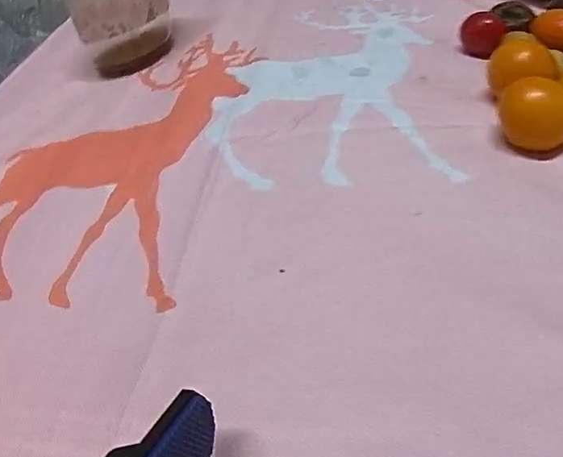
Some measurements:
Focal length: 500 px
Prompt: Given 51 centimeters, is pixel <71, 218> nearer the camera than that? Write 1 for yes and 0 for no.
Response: 1

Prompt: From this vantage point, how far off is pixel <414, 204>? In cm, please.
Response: 19 centimeters.

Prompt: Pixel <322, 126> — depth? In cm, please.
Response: The depth is 25 centimeters.

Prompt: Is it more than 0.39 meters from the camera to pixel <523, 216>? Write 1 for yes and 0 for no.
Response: 0

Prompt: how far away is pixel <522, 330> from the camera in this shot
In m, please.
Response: 0.14 meters or so.

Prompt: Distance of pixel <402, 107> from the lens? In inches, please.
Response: 10 inches.

